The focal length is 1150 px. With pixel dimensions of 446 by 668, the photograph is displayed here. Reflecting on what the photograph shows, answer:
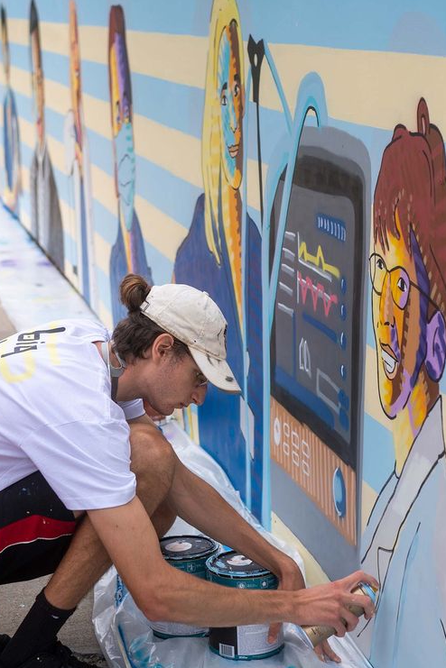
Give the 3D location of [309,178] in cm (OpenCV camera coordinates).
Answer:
(24, -44, 324)

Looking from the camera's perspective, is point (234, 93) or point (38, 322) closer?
point (234, 93)

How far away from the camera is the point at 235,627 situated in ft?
10.2

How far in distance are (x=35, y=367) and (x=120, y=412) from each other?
0.23m

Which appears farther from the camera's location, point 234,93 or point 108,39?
point 108,39

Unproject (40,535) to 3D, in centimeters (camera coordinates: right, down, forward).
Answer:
(-47, 52, 297)

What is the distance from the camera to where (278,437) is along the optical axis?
3.71 meters

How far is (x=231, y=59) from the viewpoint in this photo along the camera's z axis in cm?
390

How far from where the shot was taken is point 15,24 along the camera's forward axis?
369 inches

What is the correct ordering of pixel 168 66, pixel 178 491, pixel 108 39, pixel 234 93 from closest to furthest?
pixel 178 491 < pixel 234 93 < pixel 168 66 < pixel 108 39

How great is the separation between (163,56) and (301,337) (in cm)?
191

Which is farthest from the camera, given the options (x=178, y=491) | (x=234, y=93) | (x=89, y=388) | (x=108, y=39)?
(x=108, y=39)

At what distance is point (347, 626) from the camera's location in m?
2.91

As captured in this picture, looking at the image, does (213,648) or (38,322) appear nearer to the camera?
(213,648)

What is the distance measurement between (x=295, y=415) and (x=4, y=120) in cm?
788

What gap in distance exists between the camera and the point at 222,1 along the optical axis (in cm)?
398

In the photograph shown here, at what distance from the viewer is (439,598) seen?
2.65 meters

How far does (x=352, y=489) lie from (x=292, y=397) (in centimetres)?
50

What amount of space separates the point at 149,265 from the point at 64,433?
2723mm

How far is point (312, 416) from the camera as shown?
11.0ft

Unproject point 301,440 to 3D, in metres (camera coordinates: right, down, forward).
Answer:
(0.24, 0.32, 3.49)

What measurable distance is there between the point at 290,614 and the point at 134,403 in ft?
2.42

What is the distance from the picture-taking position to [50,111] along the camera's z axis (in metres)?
8.06
